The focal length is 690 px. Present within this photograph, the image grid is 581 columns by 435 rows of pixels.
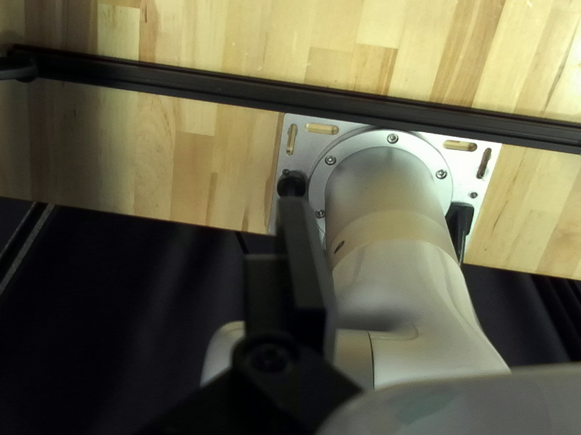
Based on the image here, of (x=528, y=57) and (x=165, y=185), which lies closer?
(x=528, y=57)

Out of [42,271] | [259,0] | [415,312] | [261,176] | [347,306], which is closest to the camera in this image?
[415,312]

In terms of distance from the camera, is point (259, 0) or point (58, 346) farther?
point (58, 346)

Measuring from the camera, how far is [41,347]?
31.41 inches

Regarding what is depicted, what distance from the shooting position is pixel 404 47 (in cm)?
56.7

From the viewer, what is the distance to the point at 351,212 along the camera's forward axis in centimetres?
51.0

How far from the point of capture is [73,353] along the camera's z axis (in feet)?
2.626

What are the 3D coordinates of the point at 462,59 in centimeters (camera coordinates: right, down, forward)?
(13.7, -12.8, 57.1)

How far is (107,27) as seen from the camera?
22.07 inches

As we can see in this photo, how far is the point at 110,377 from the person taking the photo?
78.8 cm

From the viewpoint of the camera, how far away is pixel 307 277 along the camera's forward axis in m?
0.116

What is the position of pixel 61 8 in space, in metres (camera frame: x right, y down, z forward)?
(-0.190, -0.173, 0.554)

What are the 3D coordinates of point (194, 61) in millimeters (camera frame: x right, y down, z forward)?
(-81, -132, 576)

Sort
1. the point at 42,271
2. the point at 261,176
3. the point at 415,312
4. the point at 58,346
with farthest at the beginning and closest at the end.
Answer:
the point at 42,271, the point at 58,346, the point at 261,176, the point at 415,312

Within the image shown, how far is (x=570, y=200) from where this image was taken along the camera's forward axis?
0.639m

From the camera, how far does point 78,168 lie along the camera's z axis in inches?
24.96

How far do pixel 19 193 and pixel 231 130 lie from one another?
223mm

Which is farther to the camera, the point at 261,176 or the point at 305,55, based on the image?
the point at 261,176

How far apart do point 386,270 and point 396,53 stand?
21.3 centimetres

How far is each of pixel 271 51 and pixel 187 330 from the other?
41.7cm

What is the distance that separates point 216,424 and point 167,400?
72.1 centimetres

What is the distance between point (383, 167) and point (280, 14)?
0.486 ft

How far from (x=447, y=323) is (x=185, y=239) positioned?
628mm
